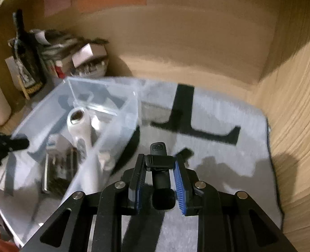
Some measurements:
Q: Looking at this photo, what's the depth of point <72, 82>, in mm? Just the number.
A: 228
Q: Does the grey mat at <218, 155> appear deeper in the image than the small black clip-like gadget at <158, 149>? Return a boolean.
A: true
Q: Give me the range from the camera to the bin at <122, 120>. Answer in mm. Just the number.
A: 180
